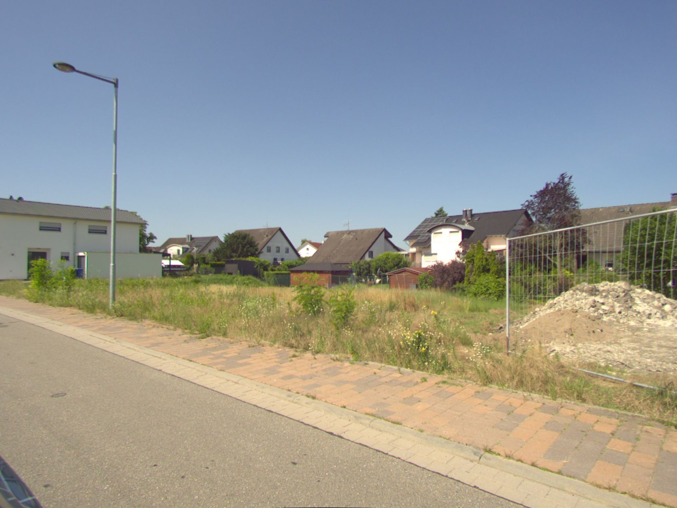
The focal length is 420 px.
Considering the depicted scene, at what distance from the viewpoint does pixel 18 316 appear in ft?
39.8

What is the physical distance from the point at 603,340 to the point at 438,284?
26692mm

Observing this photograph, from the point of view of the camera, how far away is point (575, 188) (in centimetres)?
3023

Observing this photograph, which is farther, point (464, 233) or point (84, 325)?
point (464, 233)

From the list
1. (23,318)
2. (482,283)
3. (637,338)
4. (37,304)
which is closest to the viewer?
(637,338)

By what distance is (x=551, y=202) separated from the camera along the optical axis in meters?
30.8

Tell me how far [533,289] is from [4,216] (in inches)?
1712

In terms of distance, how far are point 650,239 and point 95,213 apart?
156ft

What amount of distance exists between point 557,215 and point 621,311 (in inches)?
804

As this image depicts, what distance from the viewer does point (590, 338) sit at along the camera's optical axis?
8795mm

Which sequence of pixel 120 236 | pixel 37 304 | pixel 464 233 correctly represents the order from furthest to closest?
pixel 464 233
pixel 120 236
pixel 37 304

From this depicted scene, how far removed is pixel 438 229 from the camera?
5867 centimetres

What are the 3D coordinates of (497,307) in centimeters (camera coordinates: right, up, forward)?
(996, -326, 2667)

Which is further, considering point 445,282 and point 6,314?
point 445,282

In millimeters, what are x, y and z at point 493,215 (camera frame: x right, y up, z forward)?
(21622, 5262, 59381)

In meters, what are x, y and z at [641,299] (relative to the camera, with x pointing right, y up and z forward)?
(10.79, -1.56, 15.34)

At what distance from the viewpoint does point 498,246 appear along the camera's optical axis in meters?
54.3

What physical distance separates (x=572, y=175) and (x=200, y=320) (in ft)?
98.6

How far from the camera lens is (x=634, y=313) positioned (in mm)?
12095

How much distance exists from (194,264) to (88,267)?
30430 mm

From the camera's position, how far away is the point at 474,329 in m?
17.0

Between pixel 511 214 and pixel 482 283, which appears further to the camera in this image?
pixel 511 214

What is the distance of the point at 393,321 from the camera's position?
923 centimetres
